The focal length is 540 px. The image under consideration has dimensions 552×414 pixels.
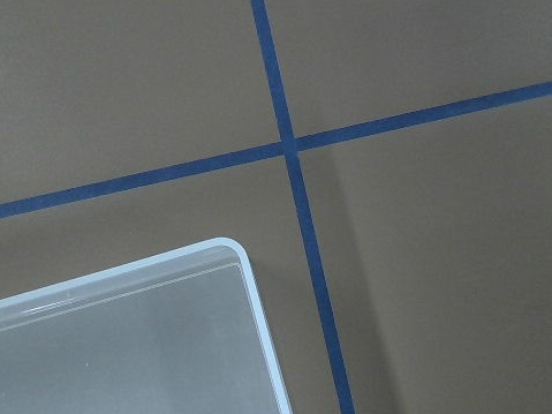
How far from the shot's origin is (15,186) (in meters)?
0.405

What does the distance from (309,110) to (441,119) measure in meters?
0.098

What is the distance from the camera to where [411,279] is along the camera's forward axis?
389 mm

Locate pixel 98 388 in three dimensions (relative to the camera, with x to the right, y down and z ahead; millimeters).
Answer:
(-131, 134, 392)

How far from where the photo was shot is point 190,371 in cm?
39.0

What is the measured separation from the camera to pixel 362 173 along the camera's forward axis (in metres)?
0.396

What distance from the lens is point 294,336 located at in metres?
0.389

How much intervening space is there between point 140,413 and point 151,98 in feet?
0.764

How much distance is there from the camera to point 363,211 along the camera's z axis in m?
0.394

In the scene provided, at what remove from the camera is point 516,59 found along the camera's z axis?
0.398m

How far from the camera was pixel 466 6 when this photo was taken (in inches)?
15.84

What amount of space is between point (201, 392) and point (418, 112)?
26.1cm

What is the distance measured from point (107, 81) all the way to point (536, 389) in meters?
0.389

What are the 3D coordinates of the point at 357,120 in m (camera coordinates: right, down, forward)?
(0.061, -0.064, 0.399)

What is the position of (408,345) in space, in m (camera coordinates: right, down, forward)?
(0.097, 0.101, 0.385)

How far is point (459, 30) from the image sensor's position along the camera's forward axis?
0.401 metres

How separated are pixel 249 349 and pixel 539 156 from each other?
0.841 ft

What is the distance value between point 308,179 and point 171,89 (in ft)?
0.400
